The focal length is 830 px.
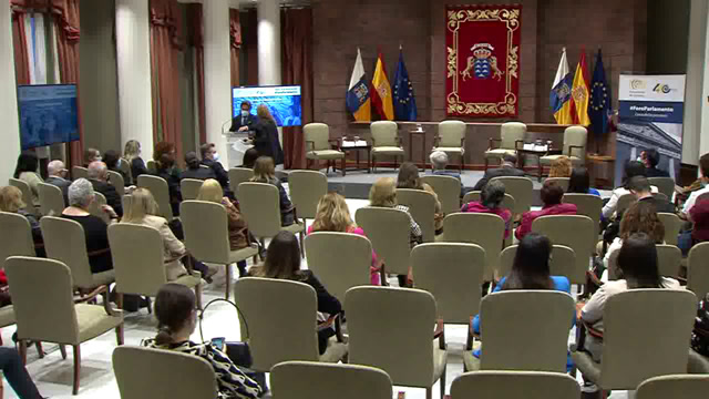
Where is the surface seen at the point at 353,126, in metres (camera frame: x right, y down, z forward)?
(-0.01, -1.29, 14.74)

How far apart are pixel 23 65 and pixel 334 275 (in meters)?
6.60

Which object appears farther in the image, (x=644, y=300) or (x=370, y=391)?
(x=644, y=300)

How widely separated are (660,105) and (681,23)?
8.59 ft

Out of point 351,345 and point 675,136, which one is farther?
point 675,136

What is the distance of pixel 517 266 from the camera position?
4.00m

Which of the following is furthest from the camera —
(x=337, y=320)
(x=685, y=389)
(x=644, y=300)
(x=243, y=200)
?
(x=243, y=200)

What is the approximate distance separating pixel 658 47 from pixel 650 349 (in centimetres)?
1137

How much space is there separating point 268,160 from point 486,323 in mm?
4290

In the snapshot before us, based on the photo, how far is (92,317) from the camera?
4961 mm

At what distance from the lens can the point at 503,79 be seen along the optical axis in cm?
1423

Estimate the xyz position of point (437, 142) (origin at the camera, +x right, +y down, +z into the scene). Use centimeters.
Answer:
(133, -92, 1331)

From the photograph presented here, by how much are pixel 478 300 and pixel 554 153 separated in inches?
329

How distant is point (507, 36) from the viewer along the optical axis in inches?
553

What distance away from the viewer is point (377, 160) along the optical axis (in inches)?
581

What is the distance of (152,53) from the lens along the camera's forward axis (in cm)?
1259

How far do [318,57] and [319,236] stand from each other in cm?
1038

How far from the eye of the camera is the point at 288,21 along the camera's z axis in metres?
15.1

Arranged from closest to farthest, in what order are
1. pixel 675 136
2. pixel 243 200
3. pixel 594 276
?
1. pixel 594 276
2. pixel 243 200
3. pixel 675 136

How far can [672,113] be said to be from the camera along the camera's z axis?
441 inches

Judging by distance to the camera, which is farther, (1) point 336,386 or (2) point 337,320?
(2) point 337,320

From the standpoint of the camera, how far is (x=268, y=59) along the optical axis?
48.0 feet

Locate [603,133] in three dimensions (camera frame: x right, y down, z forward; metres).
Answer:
(4.04, -1.07, 13.45)
